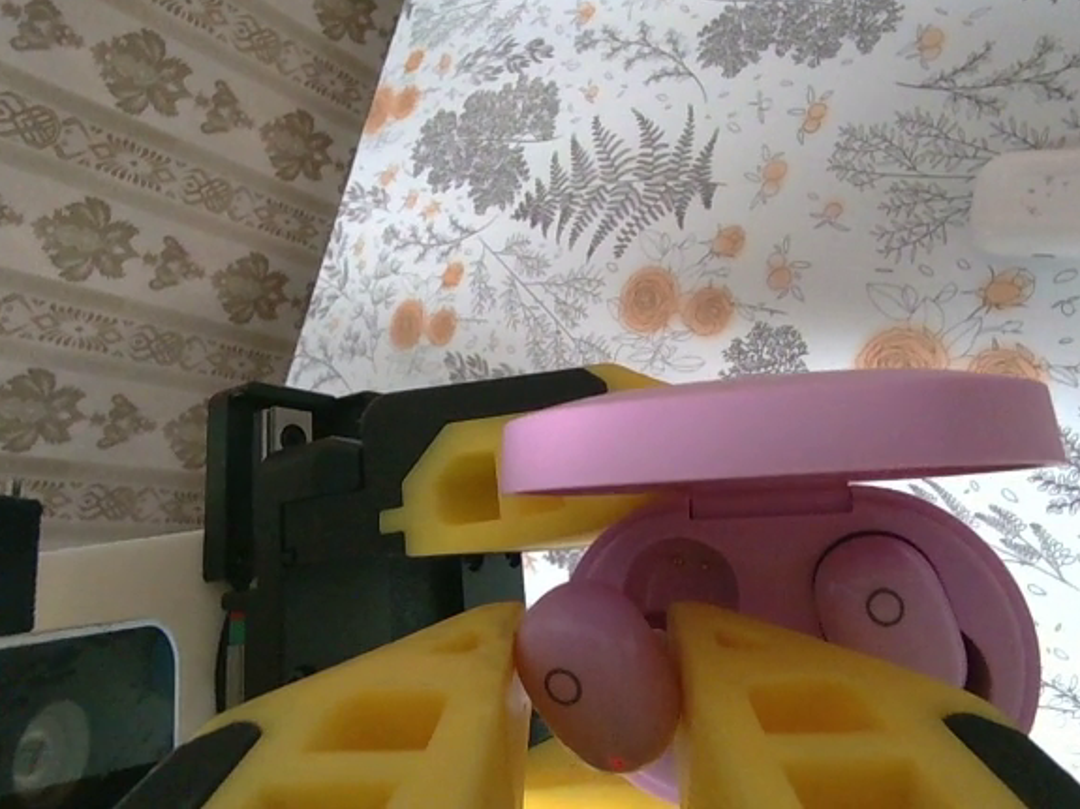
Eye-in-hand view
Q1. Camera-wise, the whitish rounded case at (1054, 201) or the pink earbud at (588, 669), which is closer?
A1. the pink earbud

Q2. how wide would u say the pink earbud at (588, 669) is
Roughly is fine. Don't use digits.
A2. two centimetres

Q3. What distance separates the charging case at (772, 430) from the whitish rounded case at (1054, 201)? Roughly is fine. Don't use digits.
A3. twenty-nine centimetres

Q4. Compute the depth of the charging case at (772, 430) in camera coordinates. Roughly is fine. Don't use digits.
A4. six centimetres

